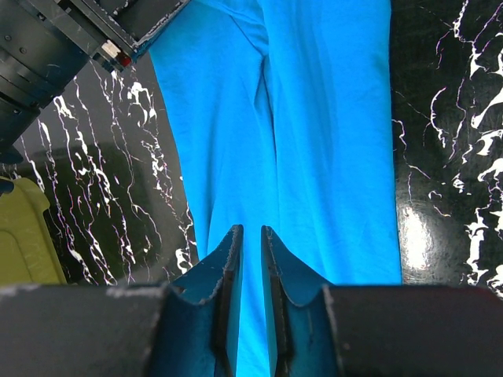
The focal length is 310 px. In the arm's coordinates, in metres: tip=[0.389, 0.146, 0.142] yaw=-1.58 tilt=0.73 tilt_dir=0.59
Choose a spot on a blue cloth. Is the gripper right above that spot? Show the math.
Blue cloth: pixel (275, 86)
Where the gripper would land: (318, 177)
Gap right in the picture ≈ -0.037 m
Gap up in the picture ≈ 0.072 m
Picture right, in the arm's axes = (cos(yaw), sin(yaw)) = (cos(-1.58), sin(-1.58)) = (-0.009, -1.000)
Picture up, in the arm's axes = (-sin(yaw), cos(yaw)) = (1.000, -0.009)
Move = gap right × picture right + gap up × picture up = -0.037 × (-0.009, -1.000) + 0.072 × (1.000, -0.009) = (0.072, 0.036) m
Target = tip + move = (0.389, 0.146) + (0.072, 0.036) = (0.461, 0.182) m
Distance to move = √(0.072² + 0.036²) = 0.080 m
Lined up (within 0.02 m)? 0.080 ≥ 0.02, so no
